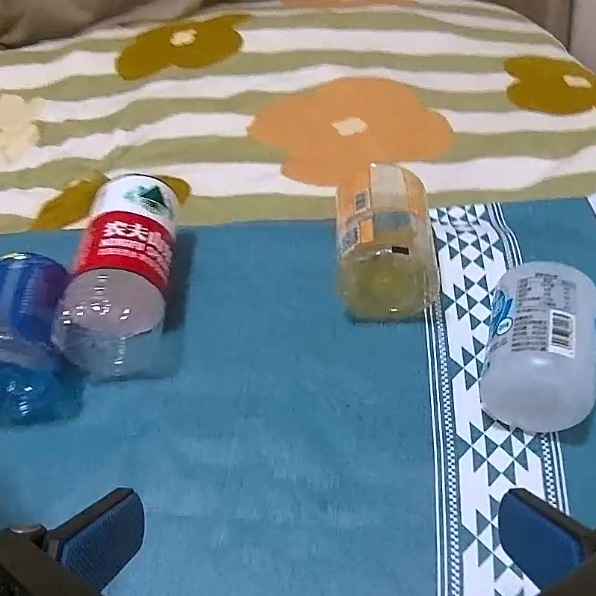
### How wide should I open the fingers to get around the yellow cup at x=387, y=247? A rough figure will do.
53 millimeters

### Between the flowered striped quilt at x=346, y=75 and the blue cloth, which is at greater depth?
the flowered striped quilt

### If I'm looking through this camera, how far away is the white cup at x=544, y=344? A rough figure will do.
245 millimeters

